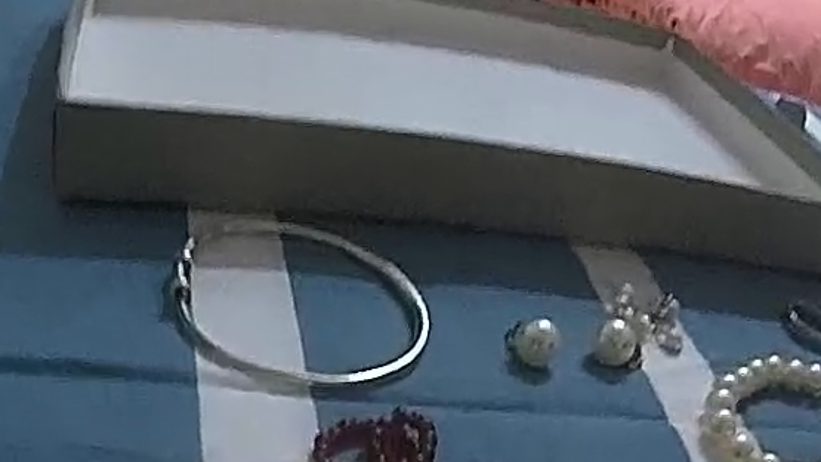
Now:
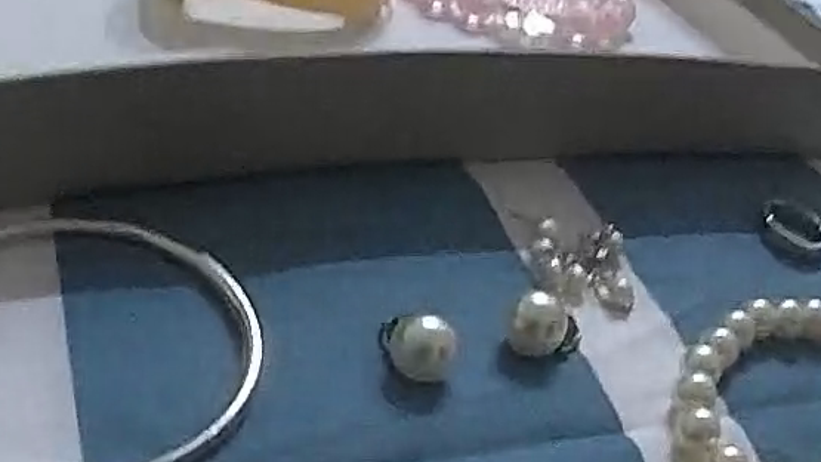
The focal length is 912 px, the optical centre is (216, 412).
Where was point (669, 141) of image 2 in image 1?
[721, 249]
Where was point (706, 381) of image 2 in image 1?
[728, 397]
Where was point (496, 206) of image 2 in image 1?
[589, 271]
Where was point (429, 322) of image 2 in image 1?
[544, 324]
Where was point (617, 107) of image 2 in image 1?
[684, 215]
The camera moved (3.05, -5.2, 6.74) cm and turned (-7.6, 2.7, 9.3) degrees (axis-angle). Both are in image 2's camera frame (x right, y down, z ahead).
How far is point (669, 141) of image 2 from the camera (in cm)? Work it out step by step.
In image 1: (721, 249)
Lens distortion: too large to triangulate
Estimated depth ≈ 22.5 cm
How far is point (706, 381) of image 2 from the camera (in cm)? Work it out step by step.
In image 1: (728, 397)
Lens distortion: too large to triangulate
Estimated depth ≈ 16.7 cm
